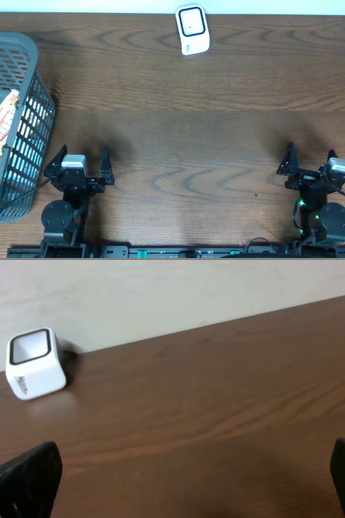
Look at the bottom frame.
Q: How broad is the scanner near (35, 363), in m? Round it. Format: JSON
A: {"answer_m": 0.09}
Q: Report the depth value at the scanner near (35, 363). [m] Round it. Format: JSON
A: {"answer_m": 0.44}
